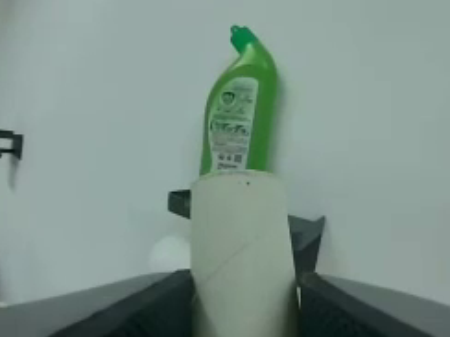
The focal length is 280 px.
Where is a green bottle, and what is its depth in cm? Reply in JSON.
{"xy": [240, 105], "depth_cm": 33.7}
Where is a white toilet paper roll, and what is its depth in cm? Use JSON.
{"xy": [246, 308], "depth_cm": 9.9}
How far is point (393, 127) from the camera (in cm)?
27.9
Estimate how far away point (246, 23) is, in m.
0.397
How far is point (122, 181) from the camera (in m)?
0.519
